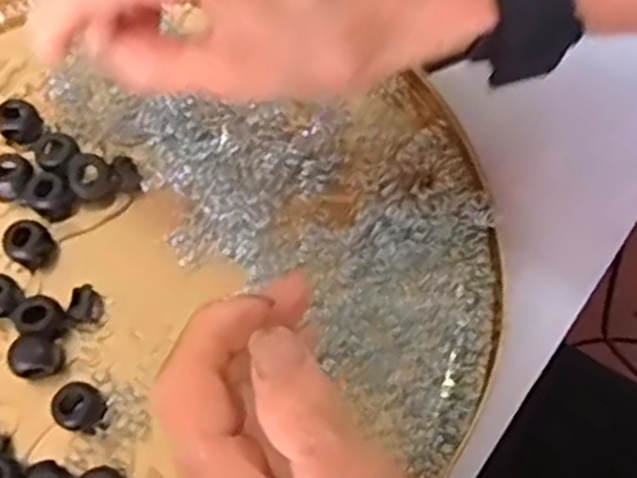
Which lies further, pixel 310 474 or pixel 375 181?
pixel 375 181

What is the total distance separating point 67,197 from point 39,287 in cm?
3.8

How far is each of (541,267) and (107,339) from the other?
0.175m

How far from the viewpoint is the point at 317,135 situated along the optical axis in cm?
34.9

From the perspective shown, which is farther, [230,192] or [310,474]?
[230,192]

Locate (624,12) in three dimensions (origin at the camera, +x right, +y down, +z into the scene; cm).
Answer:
(9.8, -7.2, 25.7)

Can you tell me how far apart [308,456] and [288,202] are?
141 millimetres

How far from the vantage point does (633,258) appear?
102.8cm

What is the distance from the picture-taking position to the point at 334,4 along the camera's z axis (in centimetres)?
25.3

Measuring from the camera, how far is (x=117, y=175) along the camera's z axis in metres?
0.346

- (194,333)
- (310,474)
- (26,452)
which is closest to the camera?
(310,474)

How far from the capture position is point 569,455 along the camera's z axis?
0.456 metres

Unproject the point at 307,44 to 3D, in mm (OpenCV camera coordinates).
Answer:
(-3, -60, 258)

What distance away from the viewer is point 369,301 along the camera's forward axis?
0.317m

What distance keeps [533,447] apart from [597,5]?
0.282 m

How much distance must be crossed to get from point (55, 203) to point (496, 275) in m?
0.178

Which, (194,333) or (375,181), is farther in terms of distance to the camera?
(375,181)

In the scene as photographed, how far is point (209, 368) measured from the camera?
0.799 feet

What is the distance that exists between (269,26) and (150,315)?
130 millimetres

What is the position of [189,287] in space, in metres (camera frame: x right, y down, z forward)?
(-0.051, 0.019, 0.331)

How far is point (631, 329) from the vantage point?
3.347ft

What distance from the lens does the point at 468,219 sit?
0.329m

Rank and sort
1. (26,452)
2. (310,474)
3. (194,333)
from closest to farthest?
(310,474), (194,333), (26,452)
